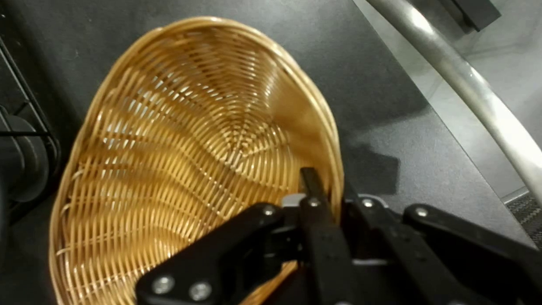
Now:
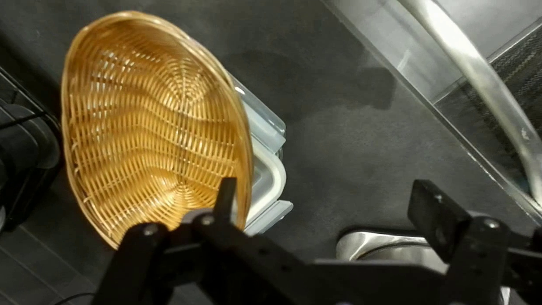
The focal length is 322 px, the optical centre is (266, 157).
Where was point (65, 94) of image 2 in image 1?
[96, 105]
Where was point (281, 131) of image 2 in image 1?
hidden
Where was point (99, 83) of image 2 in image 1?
[140, 105]
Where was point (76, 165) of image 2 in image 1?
[68, 200]
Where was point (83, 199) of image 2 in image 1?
[57, 250]
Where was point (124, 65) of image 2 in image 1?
[179, 92]
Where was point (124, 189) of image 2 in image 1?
[115, 249]
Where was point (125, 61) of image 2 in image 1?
[183, 87]
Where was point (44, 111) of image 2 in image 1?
[47, 132]
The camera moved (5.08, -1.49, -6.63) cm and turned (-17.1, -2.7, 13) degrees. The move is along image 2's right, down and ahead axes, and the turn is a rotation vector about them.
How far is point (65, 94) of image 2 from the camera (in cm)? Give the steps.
Match in image 1: (96, 105)
Lens distortion: small
Corrected for the turn = (96, 105) rotated by (17.1, 2.7, -13) degrees = (84, 44)
Shift in y = 44 - 94 = -50 px
Pixels from centre = 44 - 157 = -113 px
Depth = (focal length · move down - pixels from centre · move ahead) / shift = (322 · (-1.49) - (-113) · (-6.63)) / (-50) = (-479.78 - 749.19) / (-50) = -1228.97 / (-50) = 24.6 cm
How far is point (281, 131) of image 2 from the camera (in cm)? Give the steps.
Match in image 1: hidden, so can't triangulate
Depth by eye ≈ 27.4 cm
